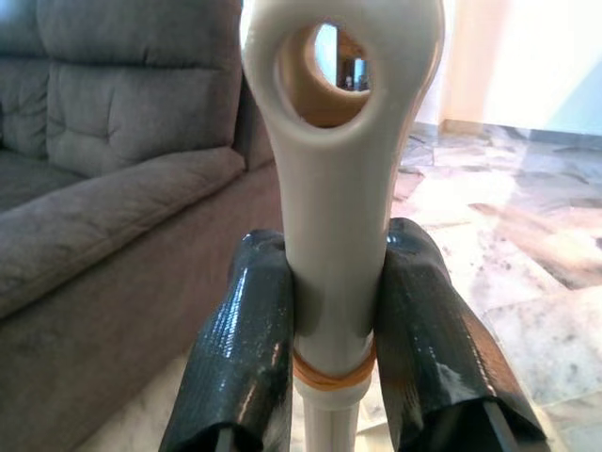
(1) Could you estimate how far pixel (109,397) is from the camera? (in inches) Round it.
Solution: Its depth is about 31 in.
(2) Is pixel (201,233) nearer to the camera than pixel (404,285), or the other way round?
Solution: The nearer one is pixel (404,285).
(3) Give me the range from the camera to pixel (140,32). (in inches) Round it.
Solution: Looks like 34 in.
